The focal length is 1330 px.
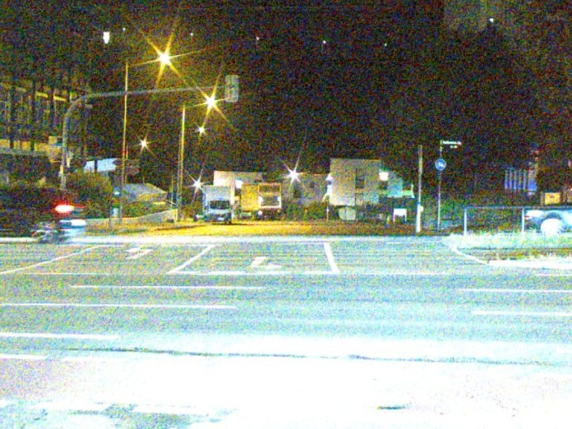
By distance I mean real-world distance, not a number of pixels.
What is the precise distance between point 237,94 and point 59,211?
641 inches

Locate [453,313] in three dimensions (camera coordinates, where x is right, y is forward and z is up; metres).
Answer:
(2.10, 16.55, -1.18)

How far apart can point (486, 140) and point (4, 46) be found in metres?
23.7

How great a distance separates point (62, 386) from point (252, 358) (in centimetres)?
244

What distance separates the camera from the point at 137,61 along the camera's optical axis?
6867cm

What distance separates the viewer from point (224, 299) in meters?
18.5

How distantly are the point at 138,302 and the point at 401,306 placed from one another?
11.5 ft

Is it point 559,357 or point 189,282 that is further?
point 189,282

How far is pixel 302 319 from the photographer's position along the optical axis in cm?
1578

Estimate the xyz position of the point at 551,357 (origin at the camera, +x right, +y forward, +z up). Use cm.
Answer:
(254, 1258, -131)

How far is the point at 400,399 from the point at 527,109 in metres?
49.8

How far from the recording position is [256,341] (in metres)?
13.6

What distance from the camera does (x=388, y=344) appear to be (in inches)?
531

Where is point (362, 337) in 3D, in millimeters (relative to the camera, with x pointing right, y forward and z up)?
(807, 14024, -1238)

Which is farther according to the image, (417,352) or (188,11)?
(188,11)

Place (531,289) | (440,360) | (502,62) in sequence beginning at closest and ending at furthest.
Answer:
(440,360)
(531,289)
(502,62)

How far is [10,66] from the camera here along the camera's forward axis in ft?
207

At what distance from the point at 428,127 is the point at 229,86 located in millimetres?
10482

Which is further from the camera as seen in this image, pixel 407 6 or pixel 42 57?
pixel 42 57

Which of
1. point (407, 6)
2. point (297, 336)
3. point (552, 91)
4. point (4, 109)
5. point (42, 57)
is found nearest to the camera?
point (297, 336)

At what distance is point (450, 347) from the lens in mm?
13287

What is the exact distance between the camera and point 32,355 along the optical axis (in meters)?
12.3

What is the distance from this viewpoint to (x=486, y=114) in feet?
188
